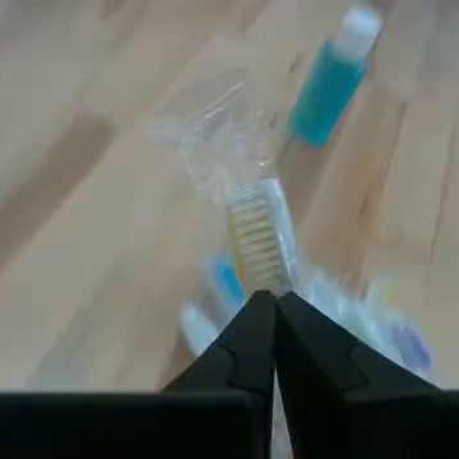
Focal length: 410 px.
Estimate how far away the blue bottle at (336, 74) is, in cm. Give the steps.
Real size ~ 3.1 cm
Edges: (314, 64), (358, 84)
Size in the image = sqrt((358 - 314)**2 + (84 - 64)**2) = 48 px
Depth = focal length * real size / size in the image = 410 * 3.1 / 48 = 26.5 cm
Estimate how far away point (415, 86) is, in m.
0.370
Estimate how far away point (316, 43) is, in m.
0.368
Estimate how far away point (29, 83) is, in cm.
26.9
